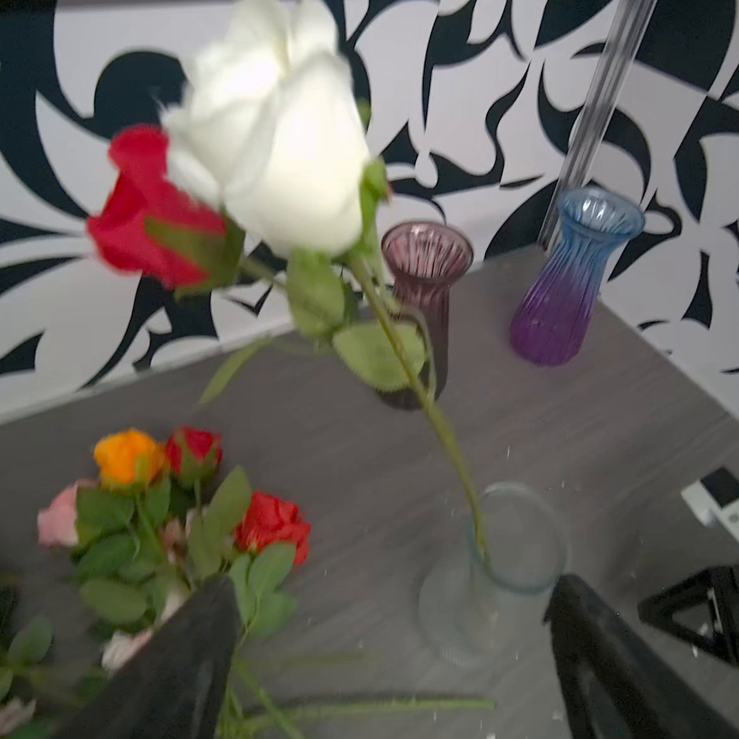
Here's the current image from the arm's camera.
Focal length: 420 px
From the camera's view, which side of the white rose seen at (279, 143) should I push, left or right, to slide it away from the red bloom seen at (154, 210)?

left

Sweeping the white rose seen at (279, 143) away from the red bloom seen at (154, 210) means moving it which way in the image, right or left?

right

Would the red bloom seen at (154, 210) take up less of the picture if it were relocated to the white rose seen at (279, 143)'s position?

no

